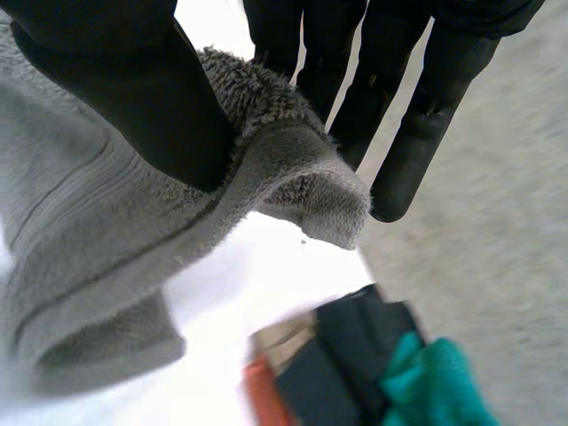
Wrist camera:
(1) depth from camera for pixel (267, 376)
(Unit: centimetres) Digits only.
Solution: 35.4
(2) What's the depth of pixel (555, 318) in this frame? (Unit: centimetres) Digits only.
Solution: 56.5
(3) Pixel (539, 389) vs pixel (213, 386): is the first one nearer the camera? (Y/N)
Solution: N
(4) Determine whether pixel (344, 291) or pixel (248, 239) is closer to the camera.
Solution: pixel (248, 239)
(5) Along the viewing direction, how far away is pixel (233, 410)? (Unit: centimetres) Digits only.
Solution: 34.3
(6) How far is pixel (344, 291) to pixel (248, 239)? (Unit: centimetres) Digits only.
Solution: 23.5
